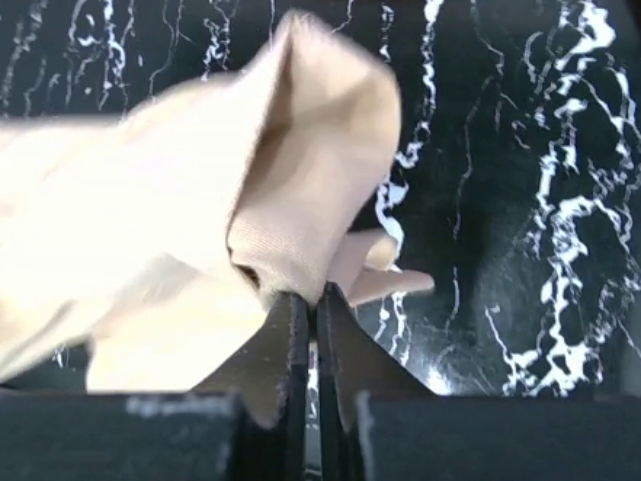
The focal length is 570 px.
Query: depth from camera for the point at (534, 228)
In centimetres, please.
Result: 43.8 cm
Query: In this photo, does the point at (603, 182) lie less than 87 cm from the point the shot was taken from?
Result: Yes
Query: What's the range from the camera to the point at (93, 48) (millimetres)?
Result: 532 mm
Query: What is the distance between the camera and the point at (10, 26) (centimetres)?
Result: 55.4 cm
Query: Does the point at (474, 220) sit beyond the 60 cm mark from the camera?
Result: No
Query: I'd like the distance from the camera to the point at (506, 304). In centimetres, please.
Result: 44.1 cm
